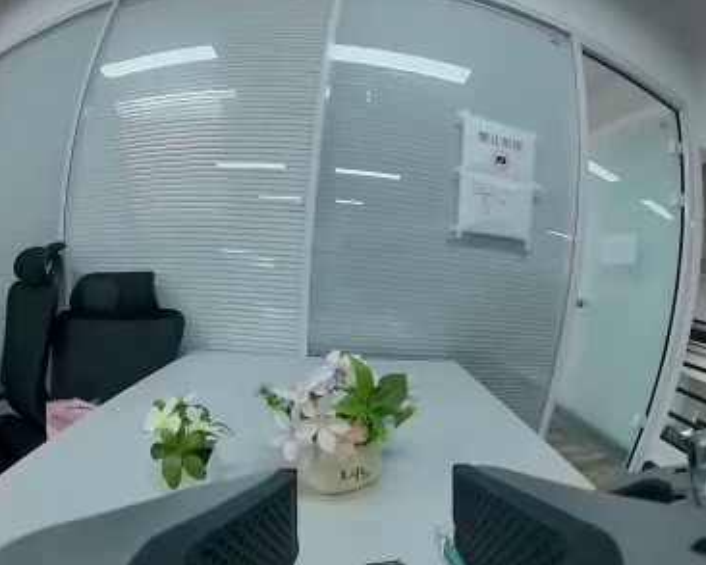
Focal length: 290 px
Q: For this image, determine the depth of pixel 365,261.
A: 1.052 m
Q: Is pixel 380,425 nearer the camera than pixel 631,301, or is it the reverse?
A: pixel 380,425
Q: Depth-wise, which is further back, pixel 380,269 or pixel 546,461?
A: pixel 380,269
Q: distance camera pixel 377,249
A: 1.052 m
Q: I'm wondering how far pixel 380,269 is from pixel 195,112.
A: 0.925 m
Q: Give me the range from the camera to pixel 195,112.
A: 0.995 m
